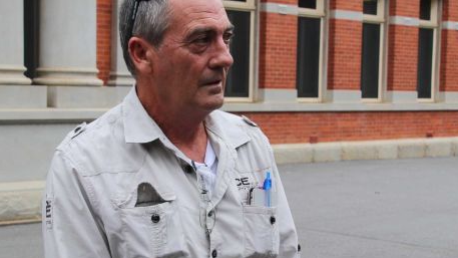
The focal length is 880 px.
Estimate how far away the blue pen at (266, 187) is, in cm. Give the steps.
Opposite edges: (268, 171), (266, 207)
True span across the line of sight ≈ 11.1 cm
Span in the image = √((268 - 266)² + (207 - 171)²) = 36 px
Depth = focal length × true span / span in the image = 880 × 11.1 / 36 = 271.3 cm
